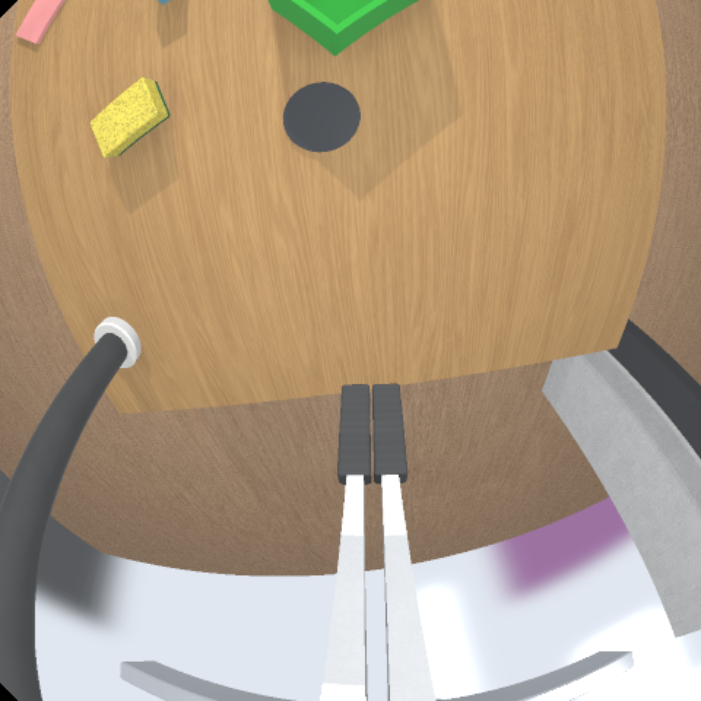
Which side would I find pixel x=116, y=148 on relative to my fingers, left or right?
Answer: Left.
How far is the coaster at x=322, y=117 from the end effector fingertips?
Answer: 32.1 centimeters.
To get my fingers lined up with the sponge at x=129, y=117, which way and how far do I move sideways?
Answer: 26.5 centimeters to the left.
